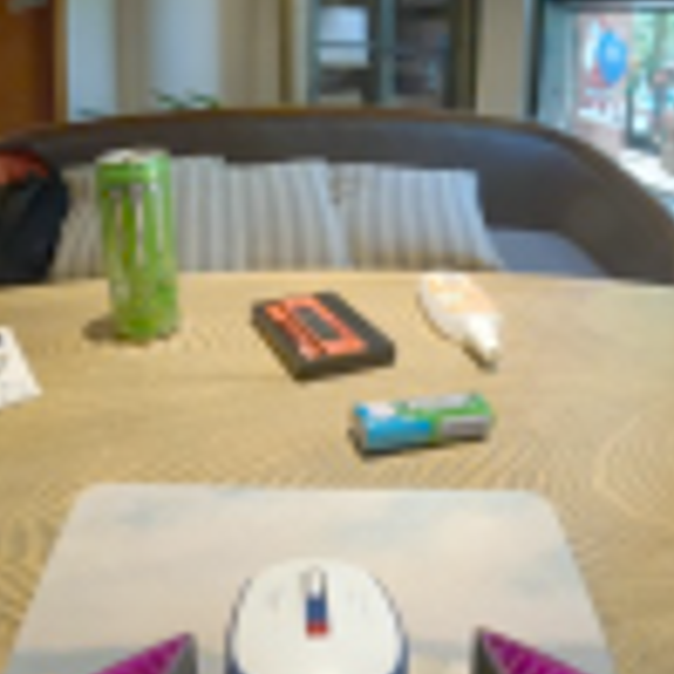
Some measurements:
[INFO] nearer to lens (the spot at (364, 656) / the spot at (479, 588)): spot at (364, 656)
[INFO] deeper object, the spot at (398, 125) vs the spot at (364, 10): spot at (364, 10)
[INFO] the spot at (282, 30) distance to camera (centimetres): 254
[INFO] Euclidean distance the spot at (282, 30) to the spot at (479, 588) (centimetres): 279
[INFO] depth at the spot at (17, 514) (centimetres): 29
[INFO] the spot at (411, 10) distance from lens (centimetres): 251
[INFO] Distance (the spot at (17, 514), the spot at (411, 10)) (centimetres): 283
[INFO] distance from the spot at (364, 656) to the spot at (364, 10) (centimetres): 275
